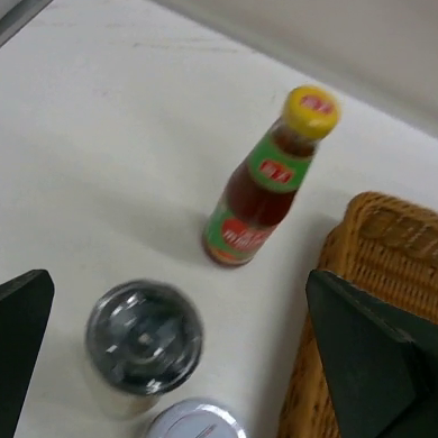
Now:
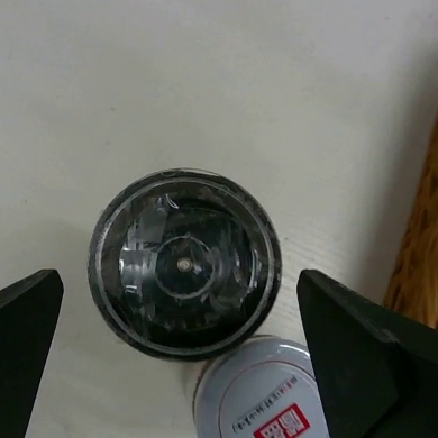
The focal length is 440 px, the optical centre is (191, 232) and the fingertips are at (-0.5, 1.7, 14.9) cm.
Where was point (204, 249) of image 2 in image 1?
[157, 329]
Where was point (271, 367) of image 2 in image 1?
[198, 417]
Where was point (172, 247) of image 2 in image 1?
[137, 327]
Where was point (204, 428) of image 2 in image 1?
out of view
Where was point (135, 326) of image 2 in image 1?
[112, 370]
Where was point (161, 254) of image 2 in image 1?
[131, 330]
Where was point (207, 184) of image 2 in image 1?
[160, 290]
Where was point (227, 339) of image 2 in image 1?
[167, 384]
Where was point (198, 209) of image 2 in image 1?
[154, 305]
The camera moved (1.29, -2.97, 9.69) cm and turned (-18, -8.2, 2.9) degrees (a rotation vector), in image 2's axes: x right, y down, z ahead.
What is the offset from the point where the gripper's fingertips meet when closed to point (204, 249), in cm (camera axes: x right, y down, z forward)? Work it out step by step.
Match in image 1: (157, 329)
Lens distortion: small
With the camera's turn undone = (157, 329) rotated by (18, 8.2, -2.9) degrees = (222, 189)
Shift in y = 189 − 249 = -60 px
Pixels from centre = 189 − 232 = -43 px
Depth = (focal length × move down − pixels from centre × move ahead) / shift = (440 × (-2.97) − (-43) × 9.69) / (-60) = (-1306.8 − (-416.67)) / (-60) = -890.13 / (-60) = 14.8 cm
Right of the camera = (x − centre x) × depth / focal length = (204 − 191) × 14.8 / 440 = 0.4 cm
Down from the camera = (y − centre y) × depth / focal length = (249 − 232) × 14.8 / 440 = 0.6 cm
From the fingertips = (right, down, depth) − fingertips = (0.4, 0.6, 14.8) − (-0.5, 1.7, 14.9) = (0.9, -1.1, -0.1) cm
Is that point where the fingertips would close? maybe
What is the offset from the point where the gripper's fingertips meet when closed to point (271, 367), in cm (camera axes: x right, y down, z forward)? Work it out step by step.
Match in image 1: (198, 417)
Lens distortion: small
With the camera's turn undone = (198, 417) rotated by (18, 8.2, -2.9) degrees = (265, 268)
Shift in y = 268 − 367 = -99 px
Pixels from centre = 268 − 232 = 36 px
Depth = (focal length × move down − pixels from centre × move ahead) / shift = (440 × (-2.97) − 36 × 9.69) / (-99) = (-1306.8 − 348.84) / (-99) = -1655.64 / (-99) = 16.7 cm
Right of the camera = (x − centre x) × depth / focal length = (271 − 191) × 16.7 / 440 = 3.0 cm
Down from the camera = (y − centre y) × depth / focal length = (367 − 232) × 16.7 / 440 = 5.1 cm
From the fingertips = (right, down, depth) − fingertips = (3.0, 5.1, 16.7) − (-0.5, 1.7, 14.9) = (3.5, 3.4, 1.8) cm
Is that point where the fingertips would close? no
